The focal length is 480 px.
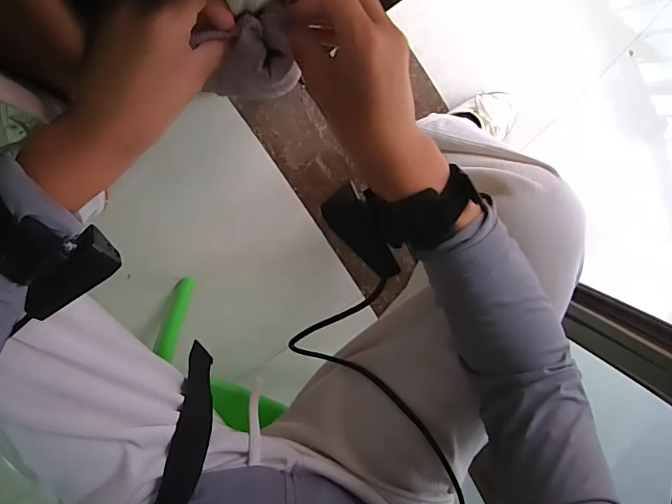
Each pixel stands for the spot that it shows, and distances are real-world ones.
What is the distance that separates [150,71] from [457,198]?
19.5 centimetres

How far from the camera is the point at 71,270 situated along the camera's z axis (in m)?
0.26

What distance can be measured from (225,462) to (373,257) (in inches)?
8.49

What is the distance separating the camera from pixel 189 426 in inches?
14.91

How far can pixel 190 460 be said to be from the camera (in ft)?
1.16

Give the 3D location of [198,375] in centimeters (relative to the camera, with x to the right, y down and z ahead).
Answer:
(-13.3, 12.5, 45.0)

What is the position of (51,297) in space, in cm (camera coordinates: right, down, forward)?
(-17.6, 3.1, 25.9)

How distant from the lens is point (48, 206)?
212mm

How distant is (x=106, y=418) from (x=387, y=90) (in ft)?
0.99

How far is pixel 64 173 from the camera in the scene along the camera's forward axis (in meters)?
0.22

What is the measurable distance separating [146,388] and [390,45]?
1.023 feet

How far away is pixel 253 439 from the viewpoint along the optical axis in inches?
15.57

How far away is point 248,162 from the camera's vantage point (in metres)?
0.70

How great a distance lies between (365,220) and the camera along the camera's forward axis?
0.33 meters

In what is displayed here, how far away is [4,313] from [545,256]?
1.224 feet

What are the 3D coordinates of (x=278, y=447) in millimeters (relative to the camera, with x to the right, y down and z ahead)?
(-43, 174, 397)

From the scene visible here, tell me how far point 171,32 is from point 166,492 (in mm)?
335

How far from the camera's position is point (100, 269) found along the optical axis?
10.61 inches
